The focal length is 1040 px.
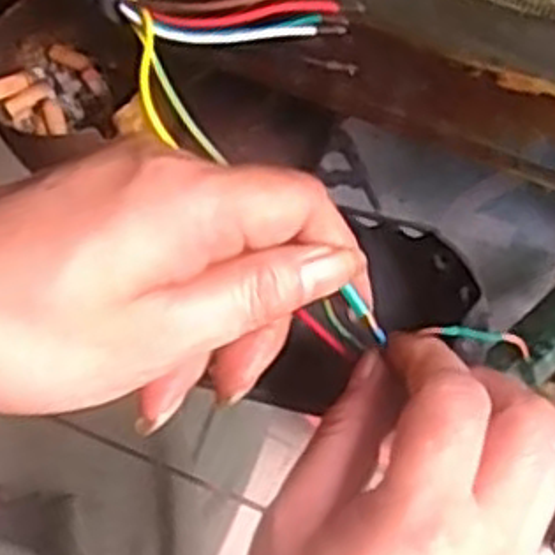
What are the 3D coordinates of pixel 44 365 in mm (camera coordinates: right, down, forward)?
(-64, 25, 299)

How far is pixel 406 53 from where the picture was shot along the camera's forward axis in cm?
33.7

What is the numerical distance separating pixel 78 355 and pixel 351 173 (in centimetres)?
20.4

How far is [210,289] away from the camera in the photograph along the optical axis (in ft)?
1.025

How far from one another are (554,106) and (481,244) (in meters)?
0.122

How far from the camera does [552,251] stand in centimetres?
43.0

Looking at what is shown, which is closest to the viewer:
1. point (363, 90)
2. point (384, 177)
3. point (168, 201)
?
point (168, 201)

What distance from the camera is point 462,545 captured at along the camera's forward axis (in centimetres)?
29.6

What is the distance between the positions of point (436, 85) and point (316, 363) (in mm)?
120

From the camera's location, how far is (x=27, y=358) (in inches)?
11.70

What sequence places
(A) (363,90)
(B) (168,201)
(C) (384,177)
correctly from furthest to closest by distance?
(C) (384,177) → (A) (363,90) → (B) (168,201)

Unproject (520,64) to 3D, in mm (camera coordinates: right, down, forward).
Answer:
(78, -69, 330)

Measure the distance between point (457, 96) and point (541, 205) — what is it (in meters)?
0.132

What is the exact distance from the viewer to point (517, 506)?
31.2 cm

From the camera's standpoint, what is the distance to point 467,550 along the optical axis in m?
0.297

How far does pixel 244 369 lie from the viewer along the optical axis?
349 mm

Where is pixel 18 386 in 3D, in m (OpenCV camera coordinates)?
(-0.072, 0.031, 0.302)

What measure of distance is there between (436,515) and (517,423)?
44mm

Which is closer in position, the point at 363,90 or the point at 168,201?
the point at 168,201

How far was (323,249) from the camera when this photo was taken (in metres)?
0.329

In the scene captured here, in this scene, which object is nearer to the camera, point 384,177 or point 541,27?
point 541,27
